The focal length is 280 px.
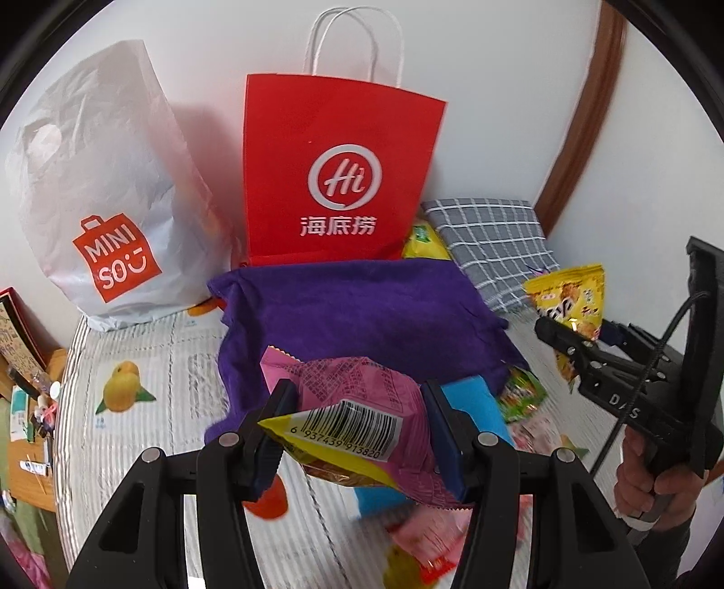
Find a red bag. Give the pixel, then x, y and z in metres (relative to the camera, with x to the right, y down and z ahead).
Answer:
(339,172), at (-0.018, -0.155, 0.278)

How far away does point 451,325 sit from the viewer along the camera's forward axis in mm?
371

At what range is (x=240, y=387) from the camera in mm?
226

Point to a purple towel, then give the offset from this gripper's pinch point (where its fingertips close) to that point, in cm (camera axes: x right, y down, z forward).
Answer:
[353,318], offset (-0.3, -3.0, 21.8)

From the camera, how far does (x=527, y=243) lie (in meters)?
0.517

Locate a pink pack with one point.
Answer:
[358,399]

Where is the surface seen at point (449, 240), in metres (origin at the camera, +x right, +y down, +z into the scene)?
(0.152, -0.121, 0.425)

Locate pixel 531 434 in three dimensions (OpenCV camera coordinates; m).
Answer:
(0.216, 0.147, 0.270)

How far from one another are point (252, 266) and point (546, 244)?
2.104ft

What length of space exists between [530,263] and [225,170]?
1.896 ft

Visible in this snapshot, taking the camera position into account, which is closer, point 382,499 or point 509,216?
point 382,499

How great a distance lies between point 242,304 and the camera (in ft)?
0.997

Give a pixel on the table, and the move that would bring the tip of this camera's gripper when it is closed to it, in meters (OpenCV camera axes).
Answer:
(182, 363), offset (-0.192, 0.019, 0.130)

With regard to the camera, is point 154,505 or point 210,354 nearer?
point 154,505

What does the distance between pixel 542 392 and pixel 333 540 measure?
0.246 metres

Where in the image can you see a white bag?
[98, 189]

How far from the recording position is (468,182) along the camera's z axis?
0.475m

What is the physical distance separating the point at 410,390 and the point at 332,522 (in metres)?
0.174

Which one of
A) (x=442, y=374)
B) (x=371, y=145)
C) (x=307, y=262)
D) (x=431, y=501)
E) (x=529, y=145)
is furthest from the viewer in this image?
(x=529, y=145)

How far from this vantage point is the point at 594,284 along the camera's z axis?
0.448 ft

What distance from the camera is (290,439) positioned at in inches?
2.98

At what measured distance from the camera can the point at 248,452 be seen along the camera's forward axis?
69 millimetres
